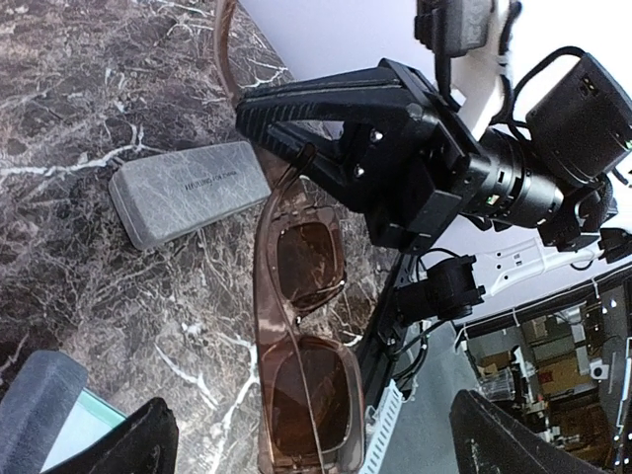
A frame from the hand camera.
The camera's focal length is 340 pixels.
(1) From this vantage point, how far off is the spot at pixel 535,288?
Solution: The spot at pixel 535,288 sits about 63.1 centimetres away.
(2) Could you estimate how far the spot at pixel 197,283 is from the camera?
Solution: About 27.9 centimetres from the camera.
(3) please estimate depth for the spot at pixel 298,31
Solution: 61.5 centimetres.
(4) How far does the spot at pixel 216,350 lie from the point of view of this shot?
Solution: Close to 26.8 centimetres.
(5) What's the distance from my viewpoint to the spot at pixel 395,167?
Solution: 15.1 centimetres, roughly.
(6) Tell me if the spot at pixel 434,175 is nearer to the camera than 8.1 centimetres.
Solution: no
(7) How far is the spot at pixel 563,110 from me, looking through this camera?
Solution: I'd estimate 13.6 centimetres.
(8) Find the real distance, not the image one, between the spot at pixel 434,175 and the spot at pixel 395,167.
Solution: Roughly 2.0 centimetres.
